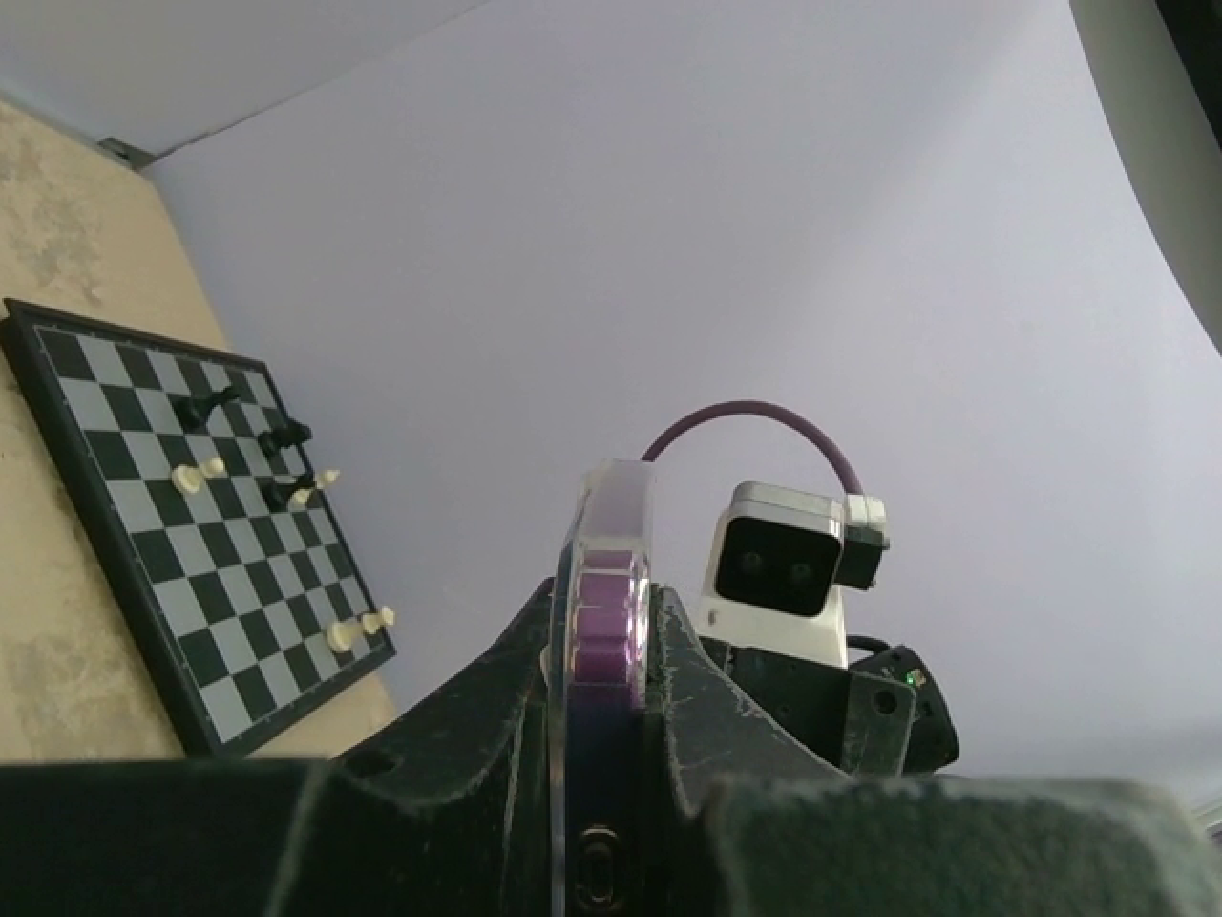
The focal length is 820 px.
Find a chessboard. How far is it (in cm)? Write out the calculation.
Pixel: (233, 577)
Edges: (123, 329), (299, 720)
Size in the image = sqrt((299 - 123)^2 + (720 - 329)^2) = 429 px
Physical size: about 31.2 cm
Distance = focal length * physical size / size in the image = 820 * 31.2 / 429 = 59.6 cm
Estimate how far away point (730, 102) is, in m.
0.830
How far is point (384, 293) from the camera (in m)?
0.825
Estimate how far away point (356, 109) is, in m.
0.828
